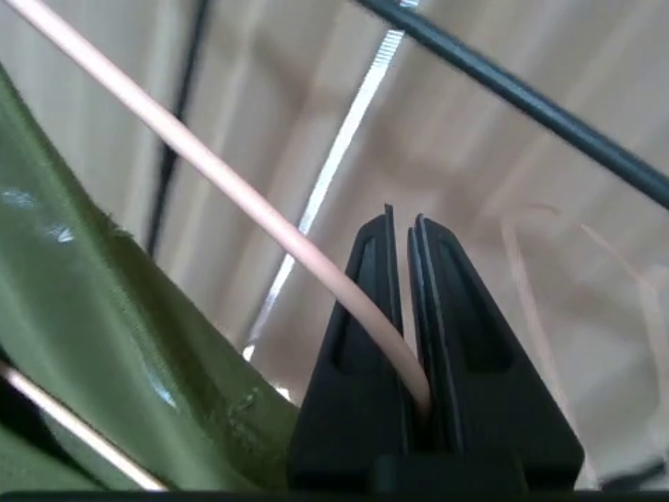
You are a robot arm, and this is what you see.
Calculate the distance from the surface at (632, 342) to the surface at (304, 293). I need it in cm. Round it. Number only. 59
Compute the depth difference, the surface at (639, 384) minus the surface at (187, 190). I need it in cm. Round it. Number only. -16
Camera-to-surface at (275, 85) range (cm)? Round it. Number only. 67
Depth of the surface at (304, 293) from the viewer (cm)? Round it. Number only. 92
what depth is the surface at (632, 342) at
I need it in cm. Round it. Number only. 67
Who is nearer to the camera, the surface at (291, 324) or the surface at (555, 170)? surface at (555, 170)
